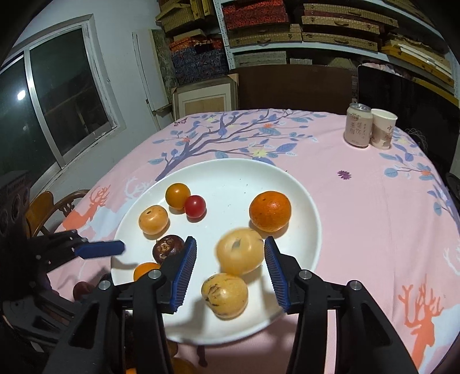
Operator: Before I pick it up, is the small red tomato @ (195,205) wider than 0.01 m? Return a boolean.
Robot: True
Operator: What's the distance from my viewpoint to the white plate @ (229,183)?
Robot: It's about 27.6 cm away.
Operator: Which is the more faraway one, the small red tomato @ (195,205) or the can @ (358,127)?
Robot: That's the can.
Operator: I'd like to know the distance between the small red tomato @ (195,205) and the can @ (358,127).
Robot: roughly 36.3 cm
